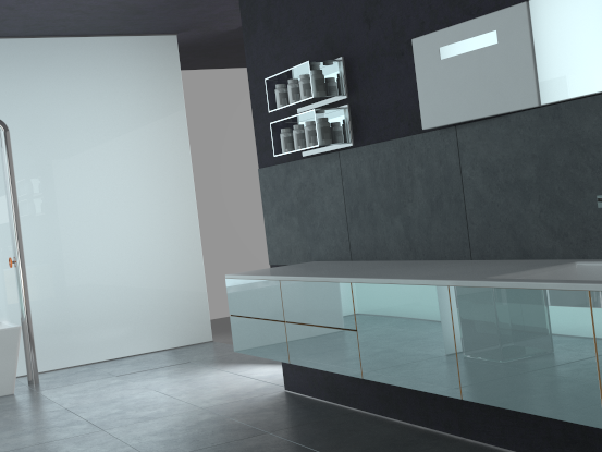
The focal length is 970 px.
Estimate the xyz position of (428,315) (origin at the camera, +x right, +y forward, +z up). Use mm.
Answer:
(614, 4635, -429)

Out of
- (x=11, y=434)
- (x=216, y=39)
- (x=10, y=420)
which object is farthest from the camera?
(x=216, y=39)

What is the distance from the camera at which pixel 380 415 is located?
6.69 m

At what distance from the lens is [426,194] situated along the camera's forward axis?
583cm

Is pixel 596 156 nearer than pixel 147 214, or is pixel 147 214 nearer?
pixel 596 156

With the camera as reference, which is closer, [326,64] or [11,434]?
[326,64]

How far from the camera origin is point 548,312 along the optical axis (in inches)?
151

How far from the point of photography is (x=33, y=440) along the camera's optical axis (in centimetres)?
738

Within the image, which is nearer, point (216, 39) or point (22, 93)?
point (22, 93)

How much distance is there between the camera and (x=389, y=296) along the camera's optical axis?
16.2 ft

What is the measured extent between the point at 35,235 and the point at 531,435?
7.25m

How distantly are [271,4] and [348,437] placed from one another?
3.36m

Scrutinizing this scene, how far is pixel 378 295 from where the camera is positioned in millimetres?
5041

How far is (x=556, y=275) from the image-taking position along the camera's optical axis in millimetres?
4526

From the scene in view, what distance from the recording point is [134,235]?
11.5m

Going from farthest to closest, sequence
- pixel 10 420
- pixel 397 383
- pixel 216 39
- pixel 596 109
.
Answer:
pixel 216 39
pixel 10 420
pixel 397 383
pixel 596 109

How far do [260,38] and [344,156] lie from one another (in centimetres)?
159

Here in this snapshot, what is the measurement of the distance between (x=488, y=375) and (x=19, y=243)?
7.04 m

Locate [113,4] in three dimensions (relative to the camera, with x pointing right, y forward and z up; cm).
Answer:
(-192, 994, 227)

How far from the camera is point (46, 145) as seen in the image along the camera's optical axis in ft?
36.4

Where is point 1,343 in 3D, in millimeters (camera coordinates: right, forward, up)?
(-2942, 9677, -1154)

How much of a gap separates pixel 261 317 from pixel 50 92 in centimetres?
578

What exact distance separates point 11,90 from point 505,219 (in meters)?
7.38
